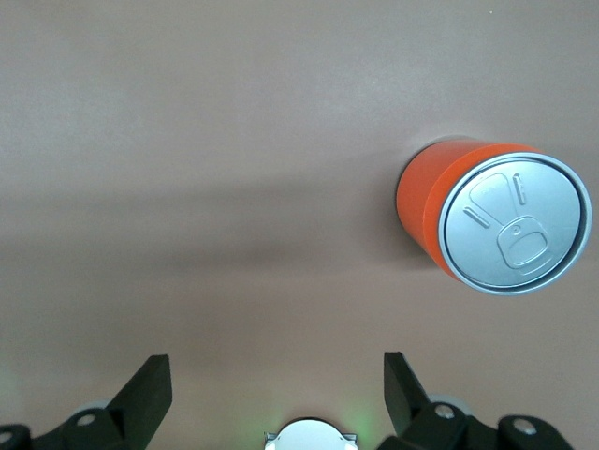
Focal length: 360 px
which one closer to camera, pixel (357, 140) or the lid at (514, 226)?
The lid at (514, 226)

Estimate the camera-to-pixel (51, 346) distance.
Approximately 73 cm

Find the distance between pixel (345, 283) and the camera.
Approximately 65 cm

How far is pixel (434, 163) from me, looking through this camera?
Approximately 48 cm

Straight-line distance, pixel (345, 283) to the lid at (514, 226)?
Approximately 31 cm

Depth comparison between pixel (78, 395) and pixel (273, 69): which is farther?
Pixel (78, 395)

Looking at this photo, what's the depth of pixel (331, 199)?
Approximately 61 cm

